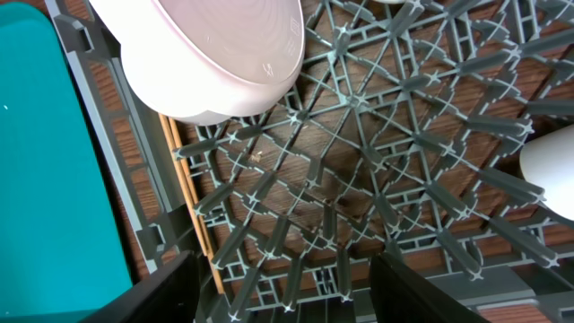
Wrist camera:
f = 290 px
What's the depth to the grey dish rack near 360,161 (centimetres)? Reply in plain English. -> Along the camera's viewing axis, the grey dish rack near 360,161 is 30.7 cm out.
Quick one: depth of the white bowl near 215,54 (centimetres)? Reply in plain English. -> The distance between the lens and the white bowl near 215,54 is 16.2 cm.
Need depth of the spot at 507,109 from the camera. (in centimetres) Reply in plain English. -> The camera is separated from the spot at 507,109 by 28.2 cm.
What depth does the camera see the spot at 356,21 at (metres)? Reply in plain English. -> Measured from the camera, the spot at 356,21 is 0.274 m away.
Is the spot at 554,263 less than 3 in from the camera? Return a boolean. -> False
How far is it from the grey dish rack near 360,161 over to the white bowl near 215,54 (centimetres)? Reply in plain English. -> The Euclidean distance from the grey dish rack near 360,161 to the white bowl near 215,54 measures 19.6 cm.
